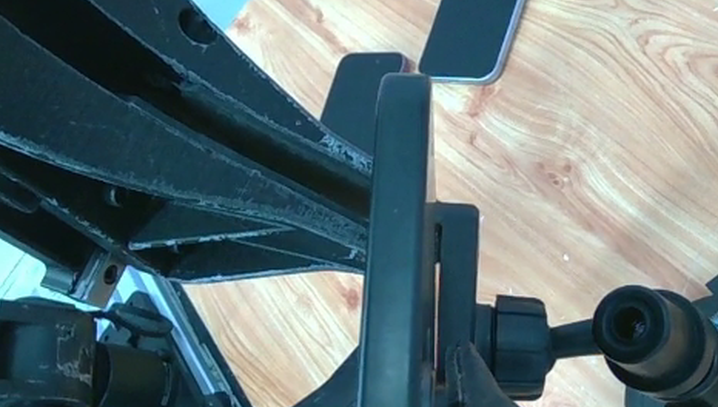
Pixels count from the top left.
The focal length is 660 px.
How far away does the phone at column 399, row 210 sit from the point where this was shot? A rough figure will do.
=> 0.10 m
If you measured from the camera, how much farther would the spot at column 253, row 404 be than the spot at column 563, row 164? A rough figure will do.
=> 0.09 m
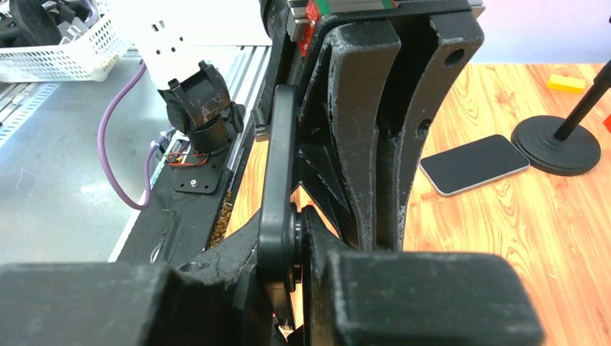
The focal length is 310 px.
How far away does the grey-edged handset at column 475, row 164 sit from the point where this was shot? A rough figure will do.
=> 0.45 m
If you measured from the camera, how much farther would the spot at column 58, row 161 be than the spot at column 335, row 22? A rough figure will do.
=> 0.45 m
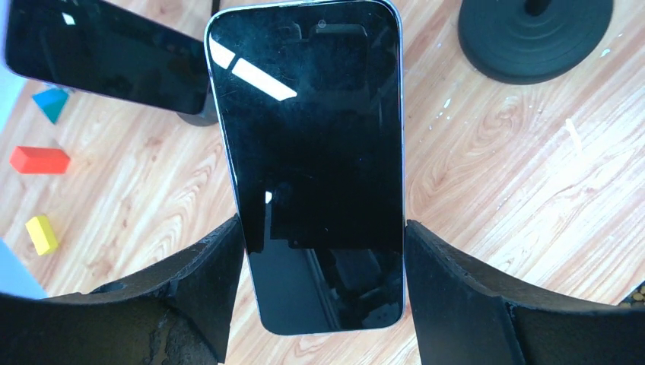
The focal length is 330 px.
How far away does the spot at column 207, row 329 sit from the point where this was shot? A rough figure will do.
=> 0.10 m
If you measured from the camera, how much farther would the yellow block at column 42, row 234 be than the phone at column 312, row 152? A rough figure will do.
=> 0.32 m
